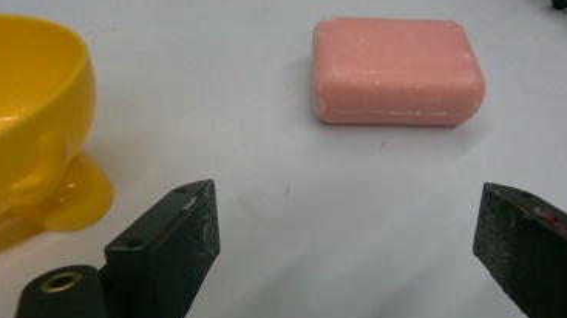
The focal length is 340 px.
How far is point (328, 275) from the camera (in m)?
0.125
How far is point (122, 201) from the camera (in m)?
0.139
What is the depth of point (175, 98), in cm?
17.1
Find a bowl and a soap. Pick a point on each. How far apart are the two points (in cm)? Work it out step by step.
Bowl: at (28, 122), depth: about 8.9 cm
Soap: at (396, 70), depth: about 14.5 cm
Gap in the image plane: about 11.7 cm
Depth gap = 14.5 - 8.9 = 5.6 cm
Total distance = sqrt(gap in the image plane^2 + depth gap^2) = sqrt(11.7^2 + 5.6^2) = 13.0 cm
